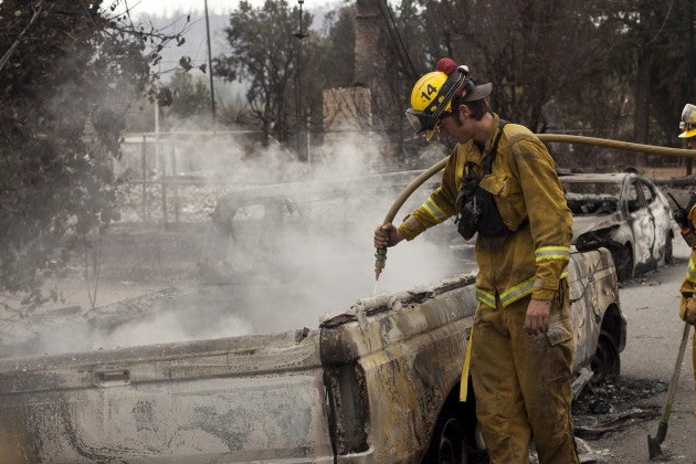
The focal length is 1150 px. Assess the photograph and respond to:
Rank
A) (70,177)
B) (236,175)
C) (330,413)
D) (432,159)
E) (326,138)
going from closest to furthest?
(330,413) → (70,177) → (236,175) → (432,159) → (326,138)

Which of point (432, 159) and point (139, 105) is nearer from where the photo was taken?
point (139, 105)

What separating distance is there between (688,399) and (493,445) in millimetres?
3221

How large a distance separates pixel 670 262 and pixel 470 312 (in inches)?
482

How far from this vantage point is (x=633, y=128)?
47624mm

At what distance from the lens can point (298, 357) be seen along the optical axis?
4.47 metres

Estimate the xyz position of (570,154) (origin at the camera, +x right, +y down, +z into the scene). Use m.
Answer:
(4.43, -1.55, 23.00)

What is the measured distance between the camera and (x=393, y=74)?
65.0 ft

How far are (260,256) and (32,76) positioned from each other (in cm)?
209

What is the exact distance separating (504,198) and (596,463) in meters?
1.88

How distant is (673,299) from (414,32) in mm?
12334

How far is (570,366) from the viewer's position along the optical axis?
5.05 meters

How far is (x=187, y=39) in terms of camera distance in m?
8.68

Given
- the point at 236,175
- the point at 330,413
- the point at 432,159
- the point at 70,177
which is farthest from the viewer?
the point at 432,159

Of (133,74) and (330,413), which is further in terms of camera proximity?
(133,74)

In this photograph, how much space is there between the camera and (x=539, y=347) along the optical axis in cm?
503

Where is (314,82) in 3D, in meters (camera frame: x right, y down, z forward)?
(-0.81, -3.62, 28.16)

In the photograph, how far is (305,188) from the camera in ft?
26.9

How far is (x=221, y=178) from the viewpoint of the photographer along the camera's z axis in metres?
12.9

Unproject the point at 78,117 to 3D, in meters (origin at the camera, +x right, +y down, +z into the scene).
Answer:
(-1.98, -0.84, 8.58)

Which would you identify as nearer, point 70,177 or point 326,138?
point 70,177

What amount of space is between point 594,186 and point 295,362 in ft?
40.3

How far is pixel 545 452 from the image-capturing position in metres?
5.14
